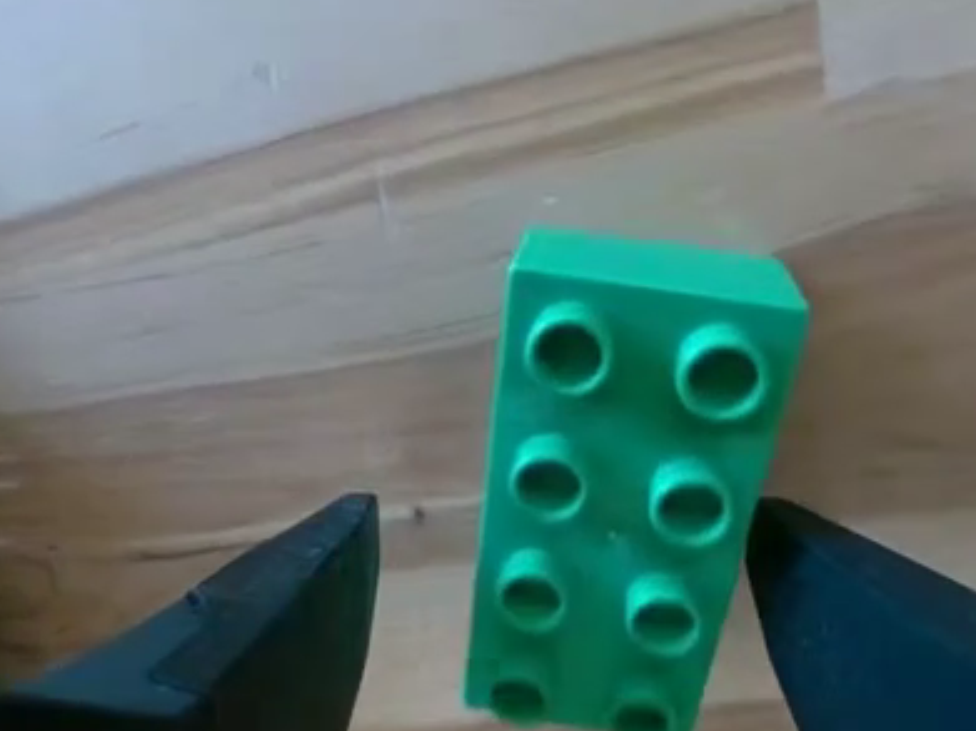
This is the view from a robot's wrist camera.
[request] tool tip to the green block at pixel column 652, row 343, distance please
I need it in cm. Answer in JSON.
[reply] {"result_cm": 3.6}
